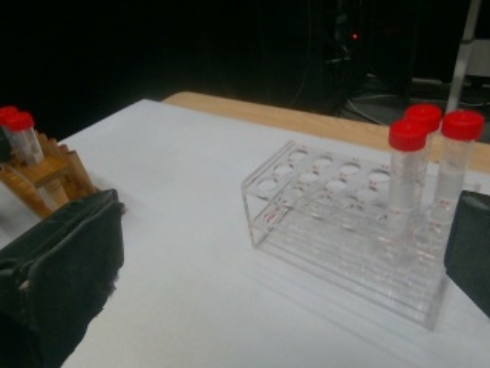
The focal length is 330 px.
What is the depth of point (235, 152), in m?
0.453
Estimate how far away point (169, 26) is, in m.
1.472
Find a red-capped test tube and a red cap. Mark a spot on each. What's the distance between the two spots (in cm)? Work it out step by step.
Red-capped test tube: at (408, 132), depth ≈ 19.2 cm
Red cap: at (463, 126), depth ≈ 19.0 cm
Offset in the image plane ≈ 3.1 cm
Depth offset = 19.2 − 19.0 = 0.2 cm
Total distance = √(offset in the image plane² + depth offset²) = √(3.1² + 0.2²) = 3.1 cm
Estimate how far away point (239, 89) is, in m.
1.687
